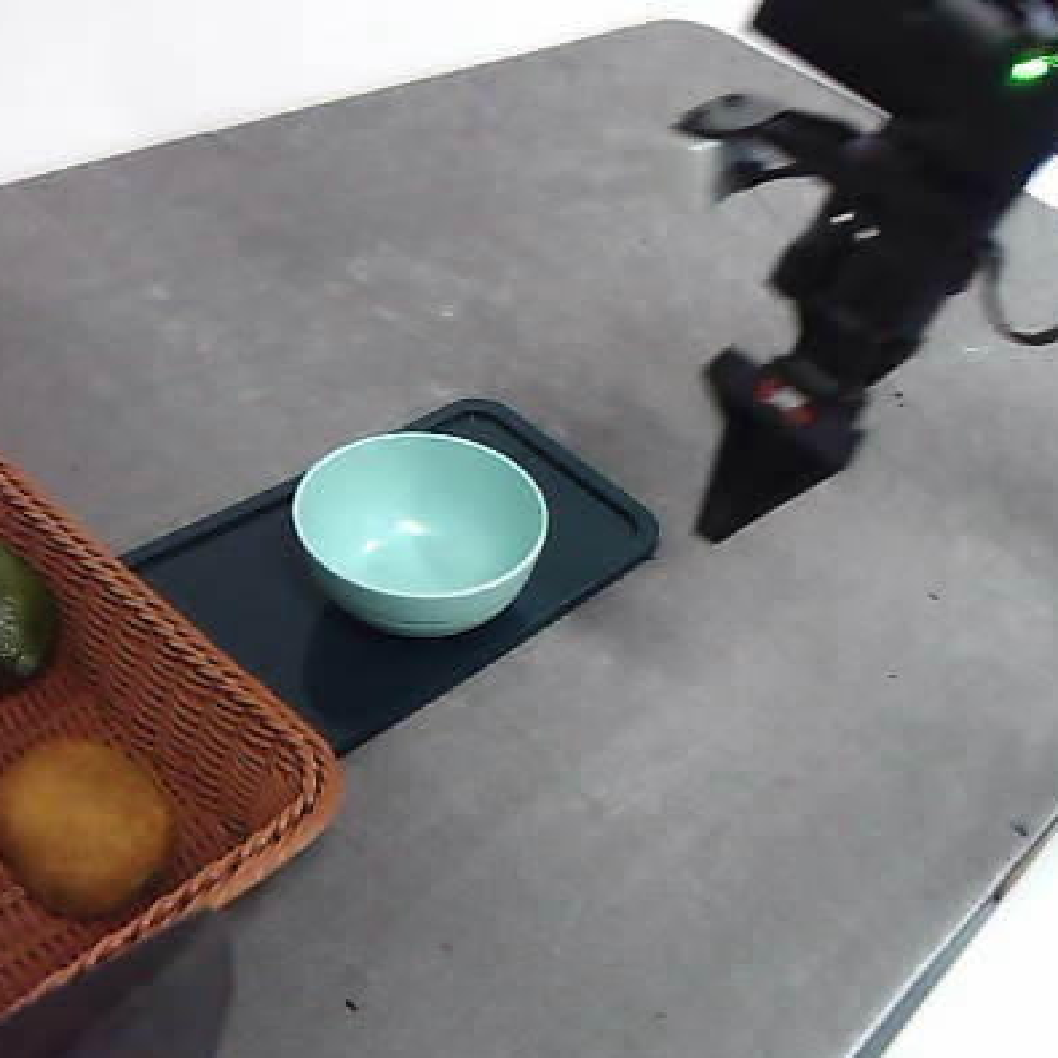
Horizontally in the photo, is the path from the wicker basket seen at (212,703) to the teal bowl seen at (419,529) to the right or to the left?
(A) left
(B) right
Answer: B
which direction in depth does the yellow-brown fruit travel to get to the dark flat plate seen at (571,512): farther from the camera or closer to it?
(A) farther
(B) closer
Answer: A
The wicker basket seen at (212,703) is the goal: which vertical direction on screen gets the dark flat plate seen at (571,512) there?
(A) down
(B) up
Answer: A
